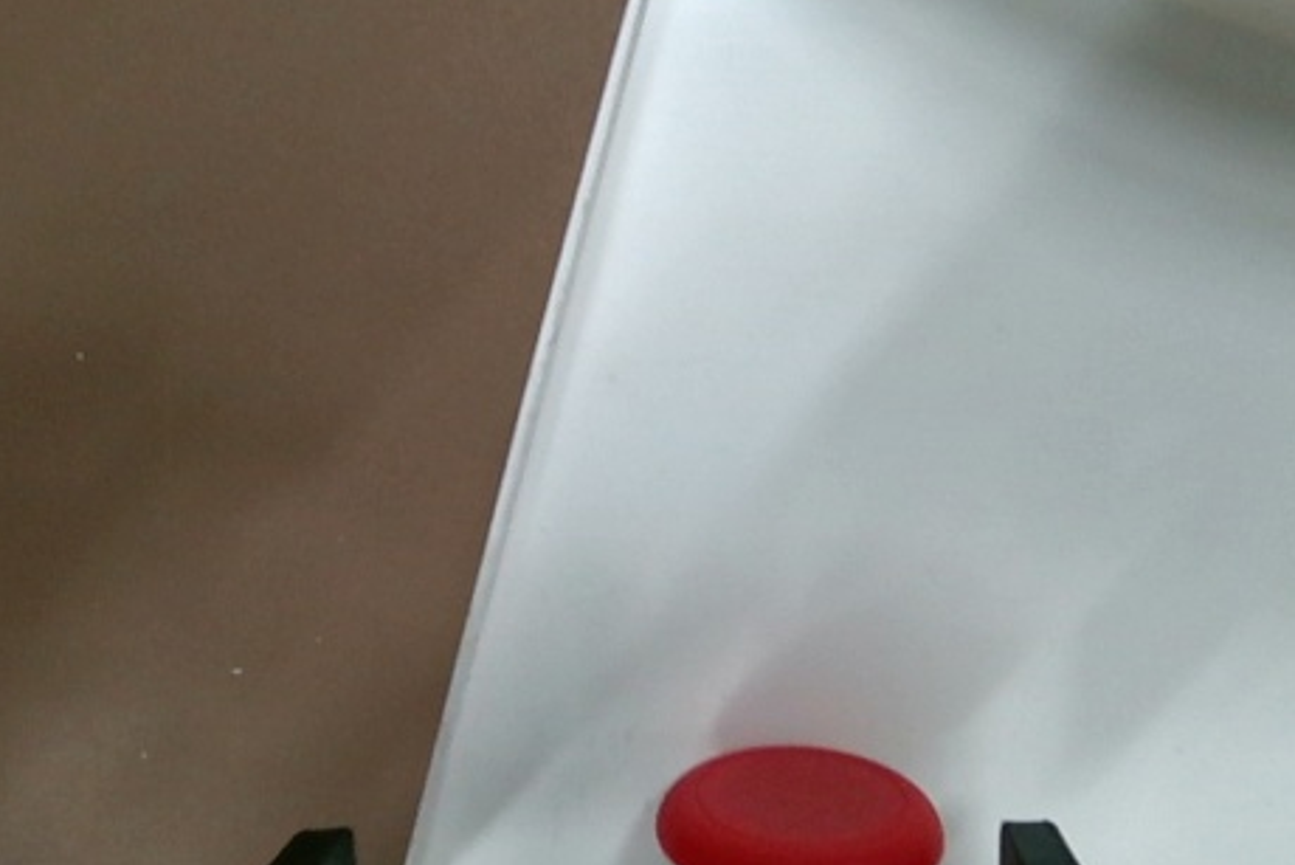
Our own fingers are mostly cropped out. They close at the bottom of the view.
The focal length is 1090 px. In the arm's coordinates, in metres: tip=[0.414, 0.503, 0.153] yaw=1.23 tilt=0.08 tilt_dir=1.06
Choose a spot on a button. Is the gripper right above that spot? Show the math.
Button: pixel (800, 852)
Where the gripper would land: (677, 843)
Error right in the picture: about 0.015 m
Error up in the picture: about 0.013 m
Picture right, in the arm's axes = (cos(yaw), sin(yaw)) = (cos(1.23), sin(1.23)) = (0.334, 0.942)
Picture up, in the arm's axes = (-sin(yaw), cos(yaw)) = (-0.942, 0.334)
Move = error right * picture right + error up * picture up = 0.015 * (0.334, 0.942) + 0.013 * (-0.942, 0.334) = (-0.007, 0.018) m
Goal = tip + move = (0.414, 0.503) + (-0.007, 0.018) = (0.407, 0.521) m
Length of the move = sqrt((-0.007)^2 + 0.018^2) = 0.019 m
Lined up (within 0.02 m)? 0.019 < 0.02, so yes
